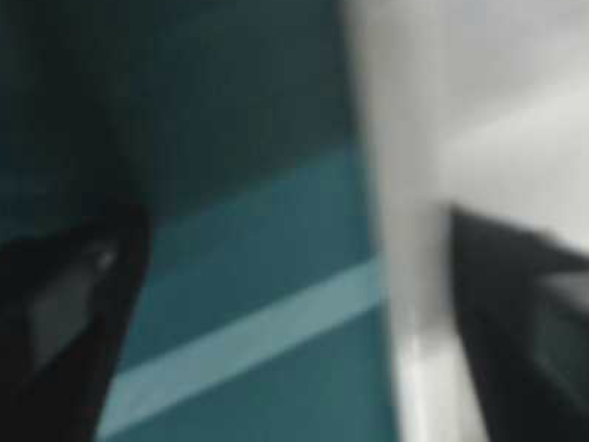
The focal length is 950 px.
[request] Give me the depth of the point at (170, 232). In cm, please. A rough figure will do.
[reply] 16 cm
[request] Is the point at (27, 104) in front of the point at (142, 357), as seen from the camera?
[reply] Yep
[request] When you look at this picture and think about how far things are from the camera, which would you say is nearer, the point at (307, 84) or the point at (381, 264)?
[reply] The point at (307, 84)
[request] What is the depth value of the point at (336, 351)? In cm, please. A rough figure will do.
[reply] 20 cm
